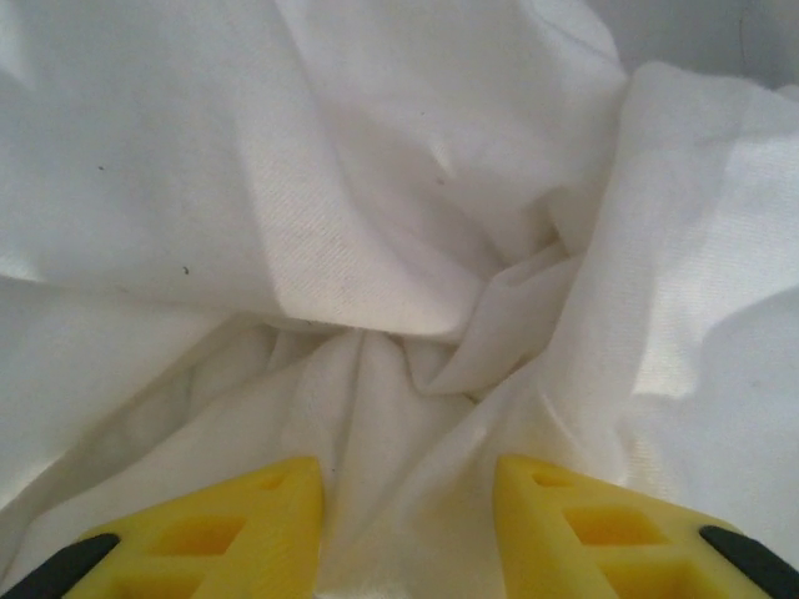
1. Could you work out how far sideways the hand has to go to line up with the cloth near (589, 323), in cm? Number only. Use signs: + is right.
+3.0
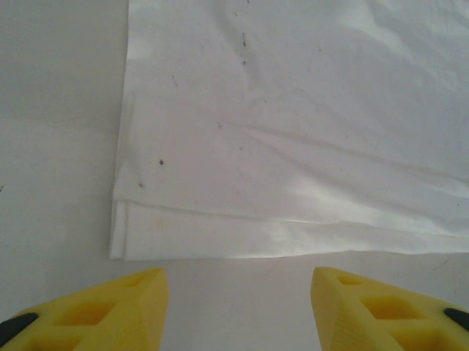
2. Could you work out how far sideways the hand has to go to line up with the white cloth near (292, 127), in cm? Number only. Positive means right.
+4.3
